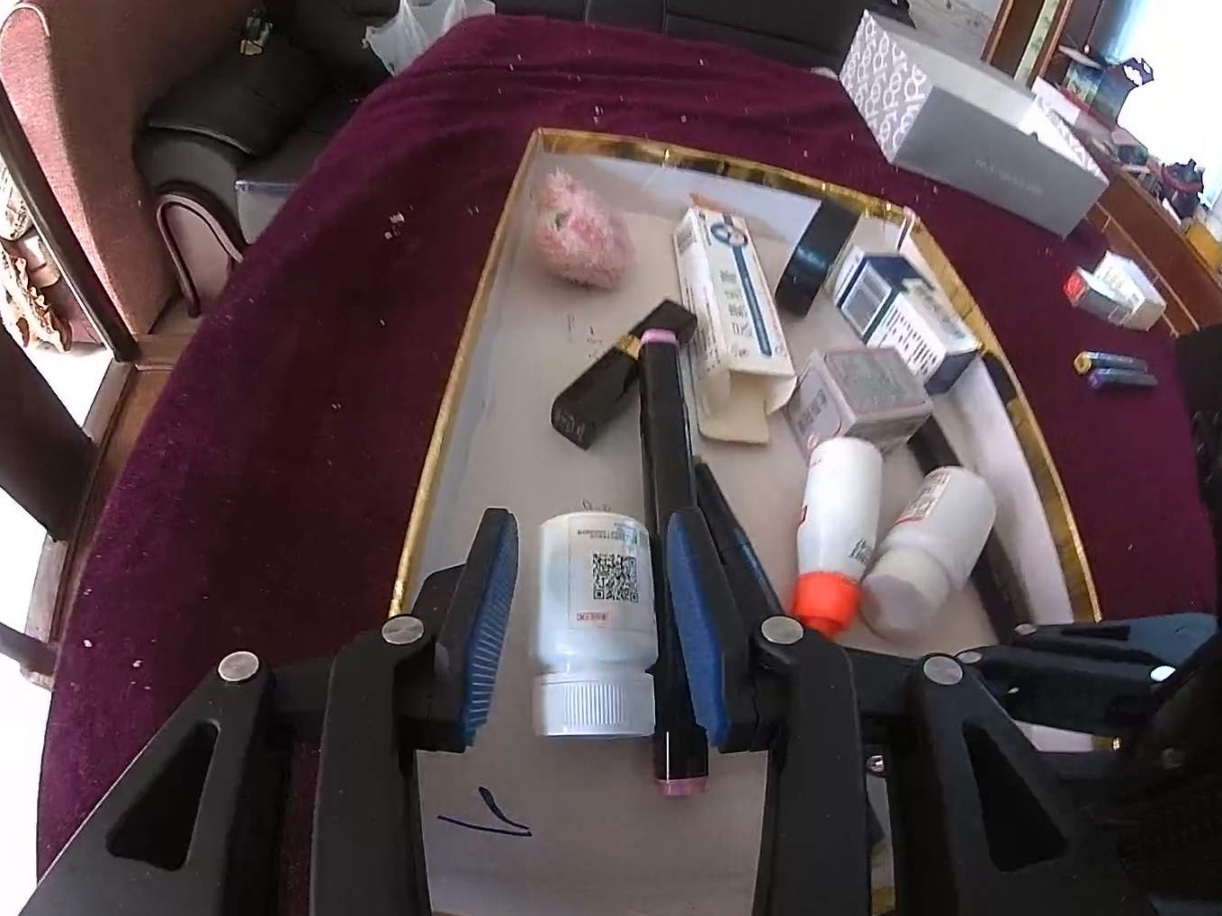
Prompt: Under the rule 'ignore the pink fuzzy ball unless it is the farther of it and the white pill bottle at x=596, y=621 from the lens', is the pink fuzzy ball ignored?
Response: No

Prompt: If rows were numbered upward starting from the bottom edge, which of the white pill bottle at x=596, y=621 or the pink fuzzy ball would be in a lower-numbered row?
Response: The white pill bottle

